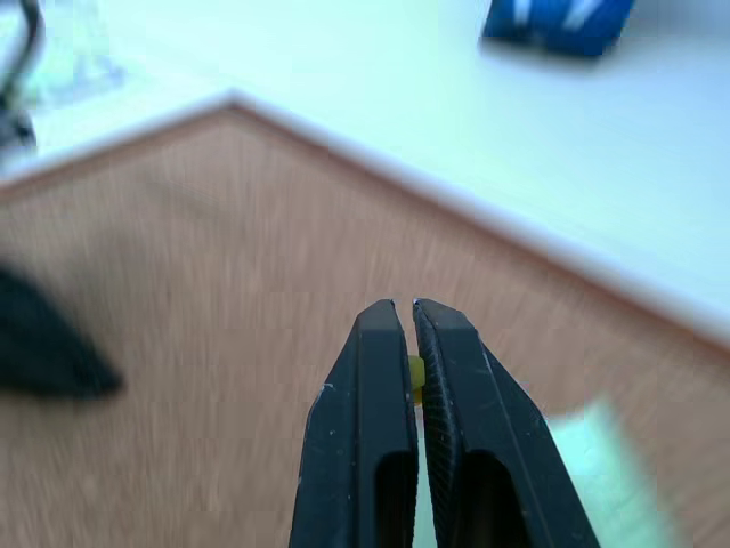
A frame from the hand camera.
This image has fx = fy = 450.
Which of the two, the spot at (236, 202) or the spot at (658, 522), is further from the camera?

spot at (236, 202)

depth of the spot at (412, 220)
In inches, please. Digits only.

8.4

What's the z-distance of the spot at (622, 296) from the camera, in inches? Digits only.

6.9

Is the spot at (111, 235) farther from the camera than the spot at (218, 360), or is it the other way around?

spot at (111, 235)

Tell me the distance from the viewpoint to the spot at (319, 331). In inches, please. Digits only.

6.5

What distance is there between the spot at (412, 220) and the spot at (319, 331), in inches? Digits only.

3.0

